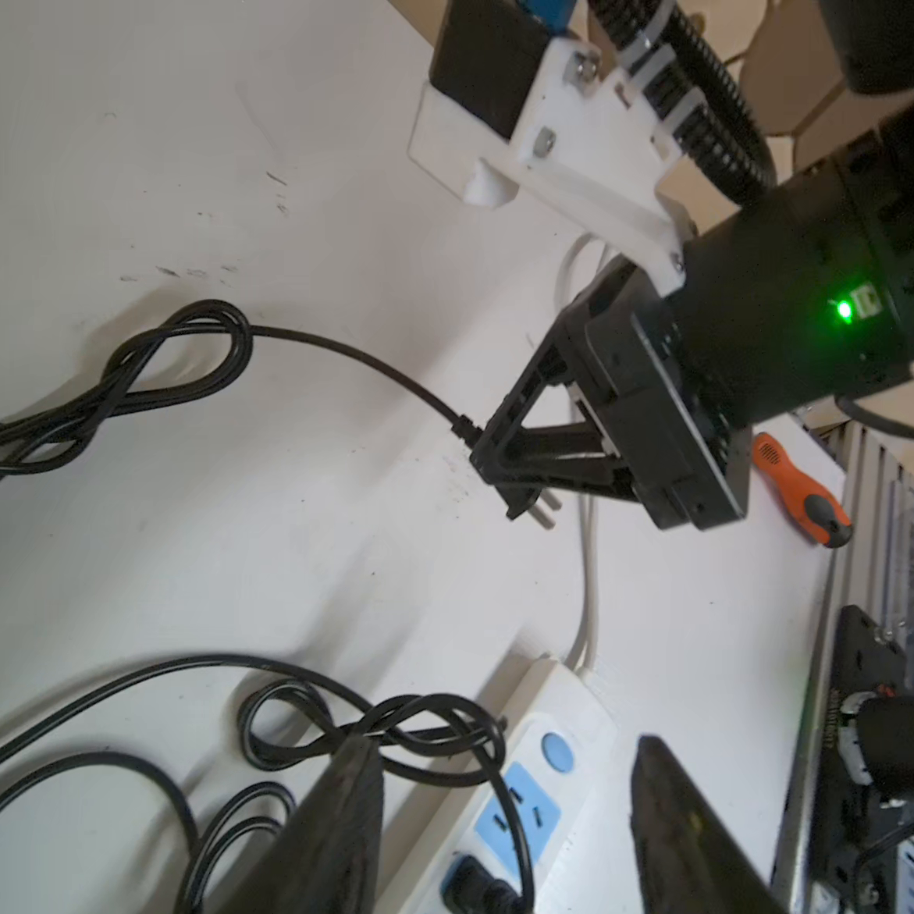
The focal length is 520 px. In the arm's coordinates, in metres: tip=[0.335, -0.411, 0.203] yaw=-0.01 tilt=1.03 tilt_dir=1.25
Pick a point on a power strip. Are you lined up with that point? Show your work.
Power strip: pixel (558, 739)
Spot straight below the gripper: (327, 764)
Error right in the picture ≈ 0.105 m
Error up in the picture ≈ 0.010 m
Picture right, in the arm's axes = (cos(yaw), sin(yaw)) = (cos(-0.01), sin(-0.01)) = (1.000, -0.010)
Picture up, in the arm's axes = (-sin(yaw), cos(yaw)) = (0.010, 1.000)
Move = error right × picture right + error up × picture up = 0.105 × (1.000, -0.010) + 0.010 × (0.010, 1.000) = (0.105, 0.009) m
New position = tip + move = (0.335, -0.411) + (0.105, 0.009) = (0.440, -0.402) m
Length of the move = √(0.105² + 0.009²) = 0.105 m
Lined up (within 0.02 m)? 0.105 ≥ 0.02, so no
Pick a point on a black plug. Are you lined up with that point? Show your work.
Black plug: pixel (485, 902)
Spot straight below the gripper: (327, 764)
Error right in the picture ≈ 0.058 m
Error up in the picture ≈ -0.044 m
Picture right, in the arm's axes = (cos(yaw), sin(yaw)) = (cos(-0.01), sin(-0.01)) = (1.000, -0.010)
Picture up, in the arm's axes = (-sin(yaw), cos(yaw)) = (0.010, 1.000)
Move = error right × picture right + error up × picture up = 0.058 × (1.000, -0.010) + (-0.044) × (0.010, 1.000) = (0.058, -0.045) m
New position = tip + move = (0.335, -0.411) + (0.058, -0.045) = (0.393, -0.456) m
Length of the move = √(0.058² + (-0.045)²) = 0.073 m
Lined up (within 0.02 m)? 0.073 ≥ 0.02, so no
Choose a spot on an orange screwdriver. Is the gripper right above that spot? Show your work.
Orange screwdriver: pixel (808, 499)
Spot straight below the gripper: (327, 764)
Error right in the picture ≈ 0.348 m
Error up in the picture ≈ 0.179 m
Picture right, in the arm's axes = (cos(yaw), sin(yaw)) = (cos(-0.01), sin(-0.01)) = (1.000, -0.010)
Picture up, in the arm's axes = (-sin(yaw), cos(yaw)) = (0.010, 1.000)
Move = error right × picture right + error up × picture up = 0.348 × (1.000, -0.010) + 0.179 × (0.010, 1.000) = (0.350, 0.176) m
New position = tip + move = (0.335, -0.411) + (0.350, 0.176) = (0.685, -0.235) m
Length of the move = √(0.350² + 0.176²) = 0.392 m
Lined up (within 0.02 m)? 0.392 ≥ 0.02, so no
